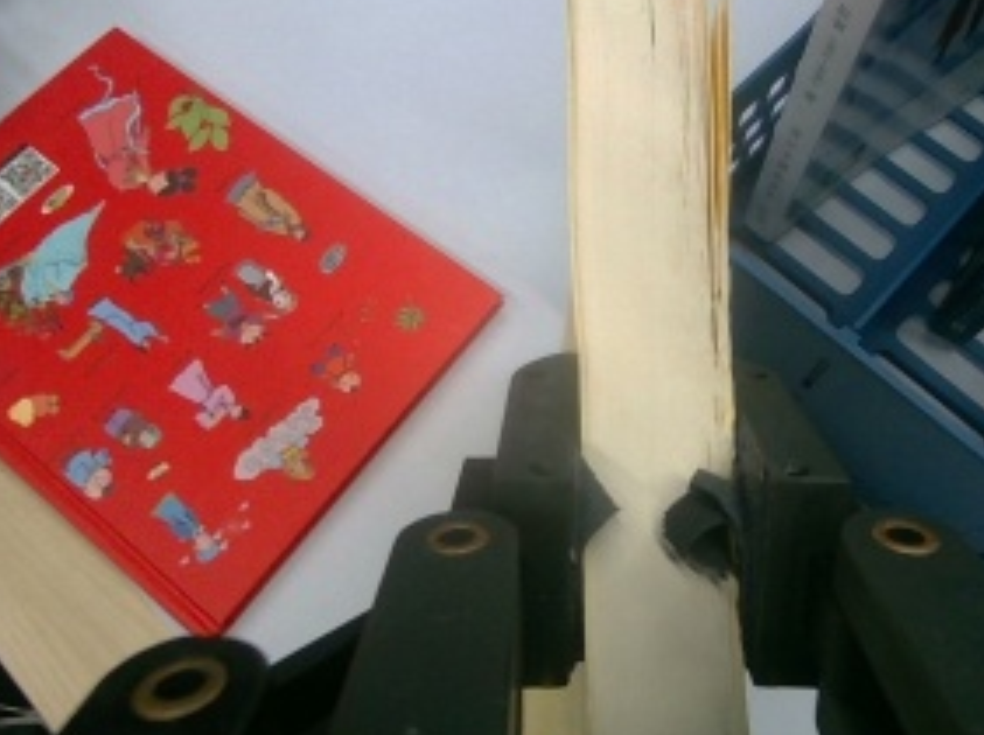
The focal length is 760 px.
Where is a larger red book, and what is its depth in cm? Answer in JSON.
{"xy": [166, 313], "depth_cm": 31.8}
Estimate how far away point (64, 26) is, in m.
0.39
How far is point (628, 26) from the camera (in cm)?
11.2
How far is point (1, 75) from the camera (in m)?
0.38
